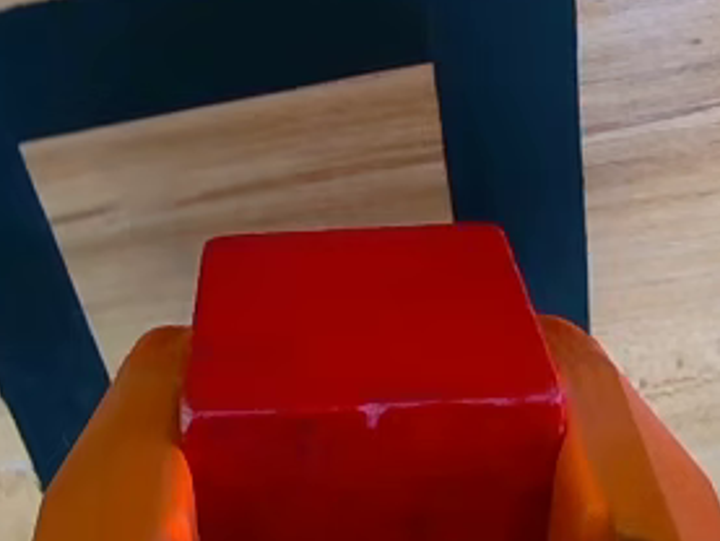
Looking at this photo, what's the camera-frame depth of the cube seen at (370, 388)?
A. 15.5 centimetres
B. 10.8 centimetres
B
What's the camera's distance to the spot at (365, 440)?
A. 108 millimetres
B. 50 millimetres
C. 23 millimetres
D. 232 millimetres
A
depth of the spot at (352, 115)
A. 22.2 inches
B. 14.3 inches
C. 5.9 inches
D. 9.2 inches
C
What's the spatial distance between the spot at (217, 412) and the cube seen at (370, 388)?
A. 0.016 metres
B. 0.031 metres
A
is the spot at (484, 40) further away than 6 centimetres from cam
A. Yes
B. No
A
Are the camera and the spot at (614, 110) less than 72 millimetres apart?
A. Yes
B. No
B
